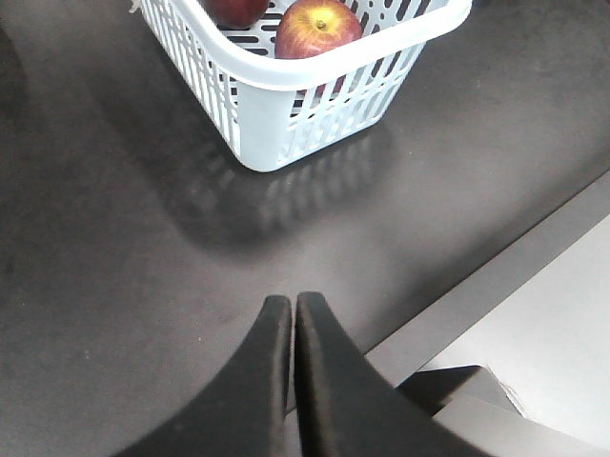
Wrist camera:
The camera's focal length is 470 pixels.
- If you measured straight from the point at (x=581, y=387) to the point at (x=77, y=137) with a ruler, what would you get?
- 40.1 inches.
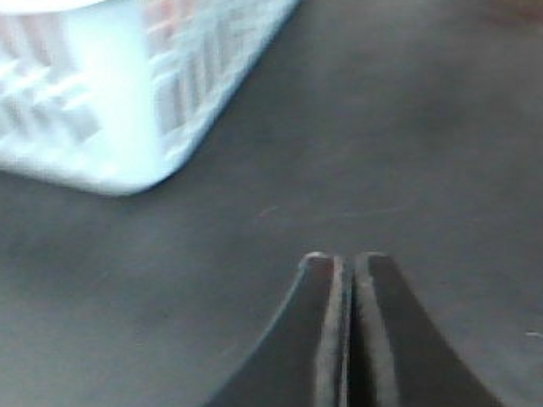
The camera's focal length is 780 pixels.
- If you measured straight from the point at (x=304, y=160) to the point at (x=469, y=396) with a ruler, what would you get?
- 13.8 inches.
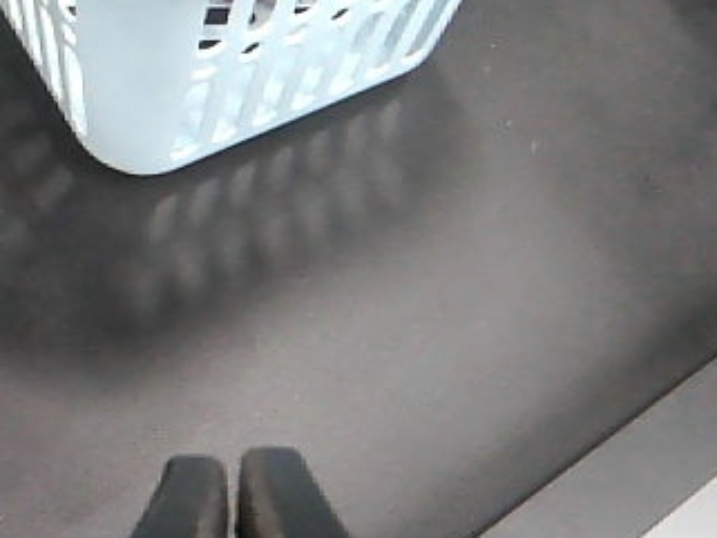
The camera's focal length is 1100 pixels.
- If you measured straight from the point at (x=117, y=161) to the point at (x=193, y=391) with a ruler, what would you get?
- 3.3 inches.
